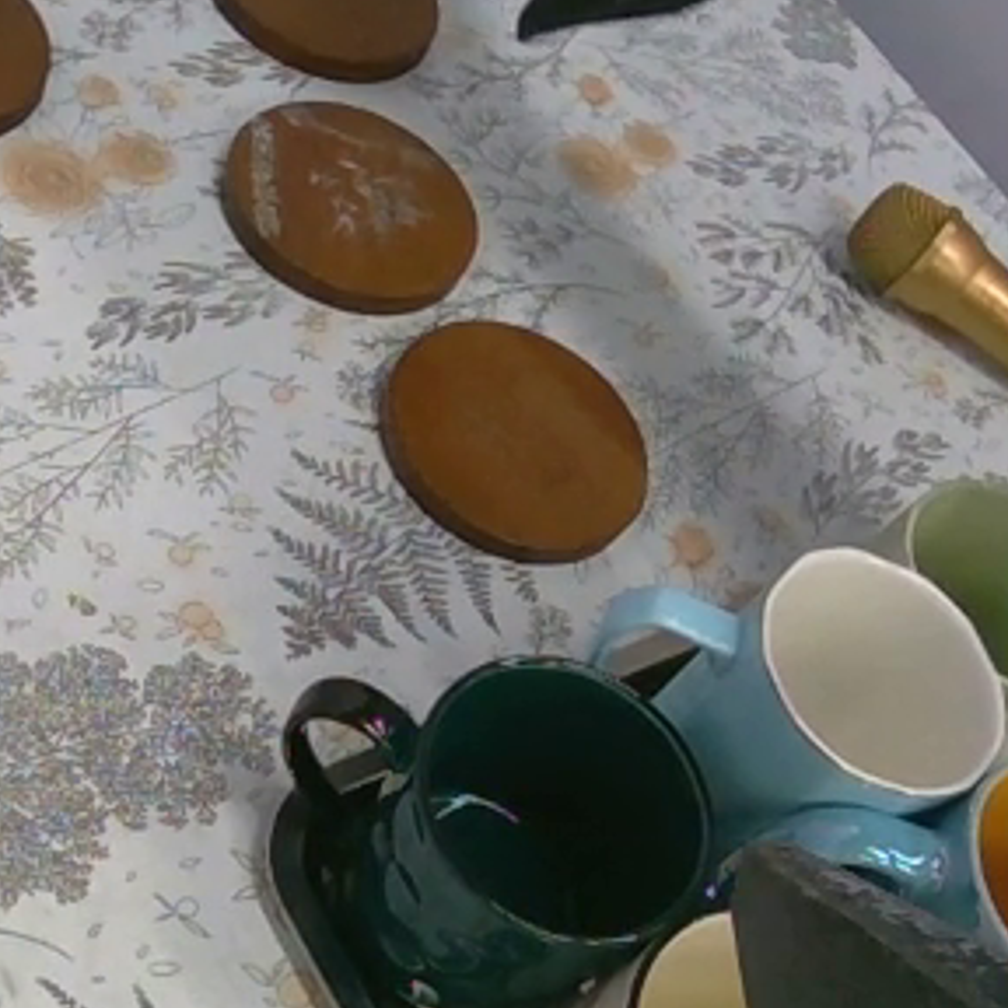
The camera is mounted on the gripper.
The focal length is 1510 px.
If I tell you to grab whichever is farther right in the image, which do you take, the dark green cup or the gold microphone?
the gold microphone
If a zoomed-in crop is centered on the dark green cup and I want it on the gold microphone instead, which way do I slide the crop, right or left?
right
